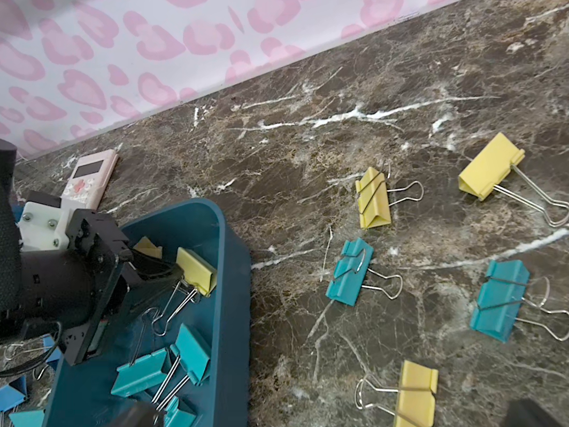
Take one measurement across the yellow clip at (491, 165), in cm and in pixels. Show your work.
True size ≈ 5.5 cm
Edges: (467, 192), (512, 143)
Size in pixels = √((512 − 467)² + (192 − 143)²) = 67 px
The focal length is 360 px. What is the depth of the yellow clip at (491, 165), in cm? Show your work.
Depth = focal length × true size ÷ size in pixels = 360 × 5.5 ÷ 67 = 29.6 cm
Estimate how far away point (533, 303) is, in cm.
25.5
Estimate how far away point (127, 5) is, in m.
0.49
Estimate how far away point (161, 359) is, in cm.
33.6
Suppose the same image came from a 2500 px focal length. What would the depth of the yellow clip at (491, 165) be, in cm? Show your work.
Depth = focal length × true size ÷ size in pixels = 2500 × 5.5 ÷ 67 = 205.2 cm
